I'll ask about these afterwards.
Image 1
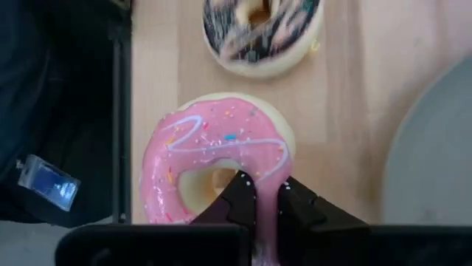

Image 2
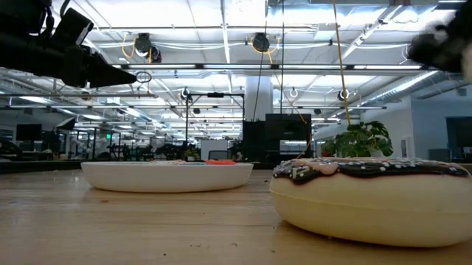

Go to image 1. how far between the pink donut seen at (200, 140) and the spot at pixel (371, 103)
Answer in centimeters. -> 12 cm
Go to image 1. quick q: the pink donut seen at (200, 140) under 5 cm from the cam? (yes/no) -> no
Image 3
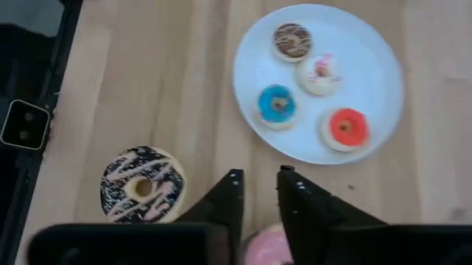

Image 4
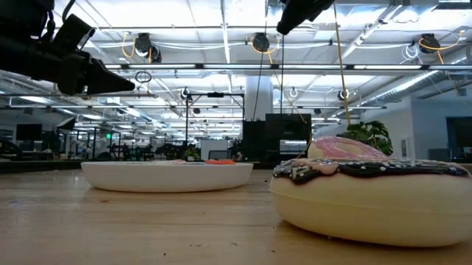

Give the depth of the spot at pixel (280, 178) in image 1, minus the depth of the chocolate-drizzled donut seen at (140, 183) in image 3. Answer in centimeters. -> -14 cm
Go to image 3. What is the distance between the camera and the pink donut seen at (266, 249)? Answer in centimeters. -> 21 cm
